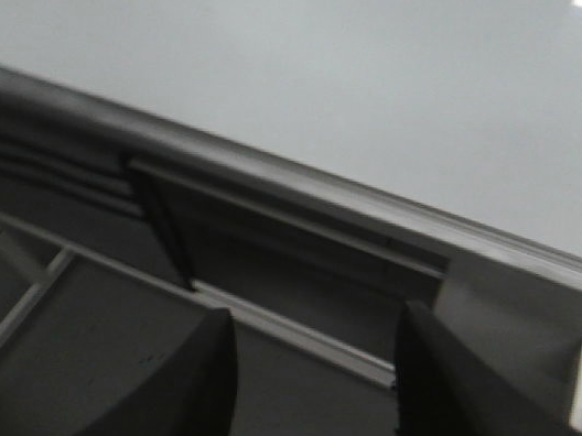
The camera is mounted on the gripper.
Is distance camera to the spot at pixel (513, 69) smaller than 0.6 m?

yes

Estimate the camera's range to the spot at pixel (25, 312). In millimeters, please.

1141 mm

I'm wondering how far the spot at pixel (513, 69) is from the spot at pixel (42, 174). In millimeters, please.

506 mm

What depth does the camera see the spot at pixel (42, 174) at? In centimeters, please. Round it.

60 cm

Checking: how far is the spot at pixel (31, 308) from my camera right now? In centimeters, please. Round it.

115 cm

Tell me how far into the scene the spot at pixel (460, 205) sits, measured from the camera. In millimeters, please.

299 mm

